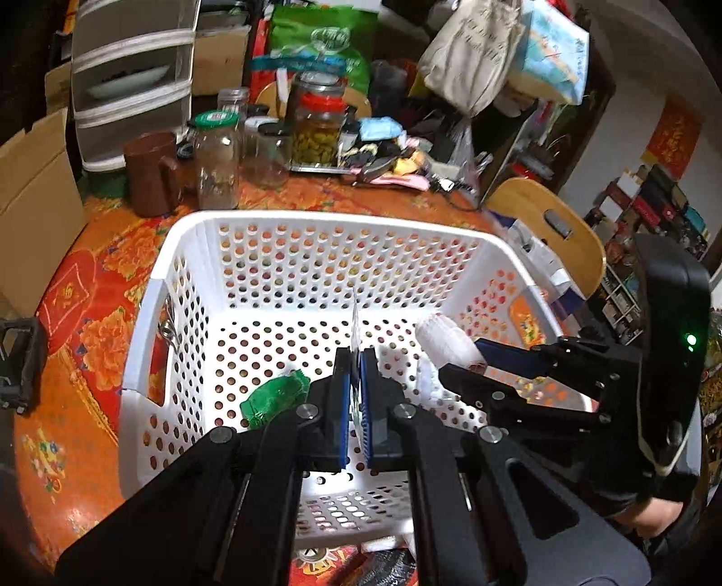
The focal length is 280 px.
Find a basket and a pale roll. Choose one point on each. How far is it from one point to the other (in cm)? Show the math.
Basket: pixel (181, 253), depth: about 16.6 cm
Pale roll: pixel (445, 338), depth: about 18.8 cm
Offset across the image: about 19.5 cm
Depth offset = 18.8 - 16.6 = 2.2 cm
Straight-line distance = sqrt(offset across the image^2 + depth offset^2) = sqrt(19.5^2 + 2.2^2) = 19.6 cm
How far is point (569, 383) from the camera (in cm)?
13.0
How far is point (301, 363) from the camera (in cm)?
24.5
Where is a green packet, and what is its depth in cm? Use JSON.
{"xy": [275, 397], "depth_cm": 21.1}
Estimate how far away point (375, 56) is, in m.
0.80
